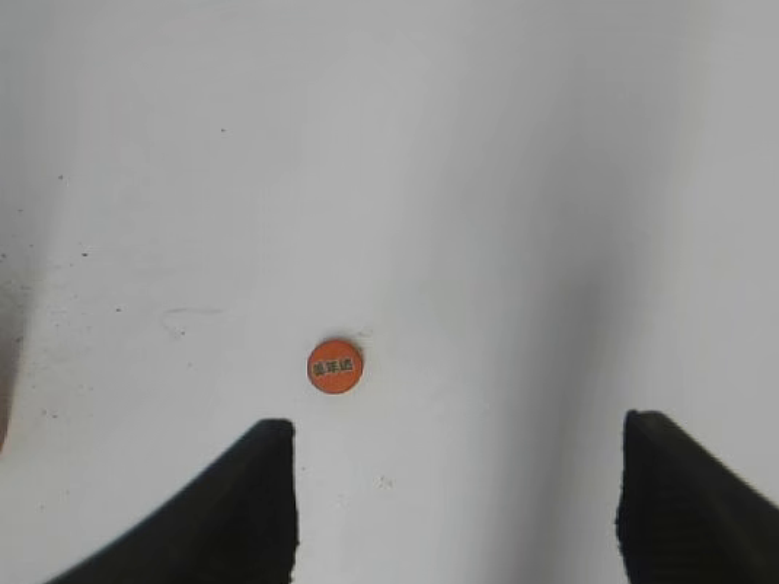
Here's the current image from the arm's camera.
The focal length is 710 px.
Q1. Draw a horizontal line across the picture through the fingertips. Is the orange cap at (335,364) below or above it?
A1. above

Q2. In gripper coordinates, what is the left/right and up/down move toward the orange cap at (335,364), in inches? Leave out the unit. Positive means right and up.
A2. -2.5, -4.2

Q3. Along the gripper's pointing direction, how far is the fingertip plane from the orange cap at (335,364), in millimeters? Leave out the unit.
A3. 243

